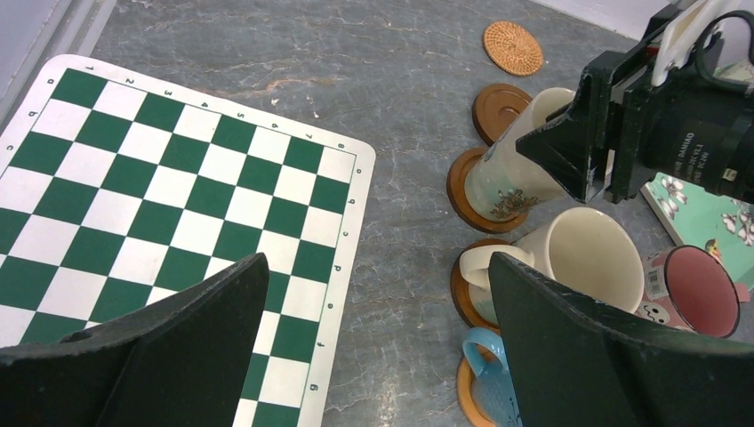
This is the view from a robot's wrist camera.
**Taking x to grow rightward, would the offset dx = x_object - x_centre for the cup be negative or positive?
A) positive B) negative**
A

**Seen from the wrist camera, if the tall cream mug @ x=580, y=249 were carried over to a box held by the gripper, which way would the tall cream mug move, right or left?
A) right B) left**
B

